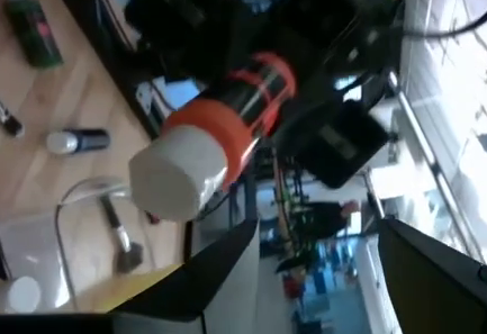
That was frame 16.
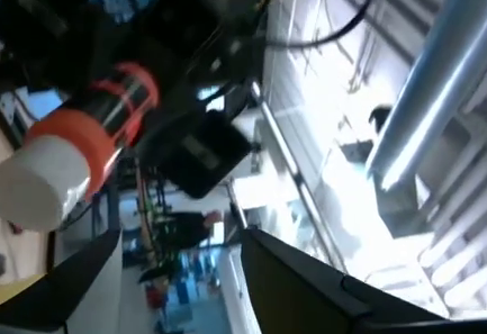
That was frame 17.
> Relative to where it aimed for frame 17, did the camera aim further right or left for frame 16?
left
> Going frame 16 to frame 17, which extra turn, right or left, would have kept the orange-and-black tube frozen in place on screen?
left
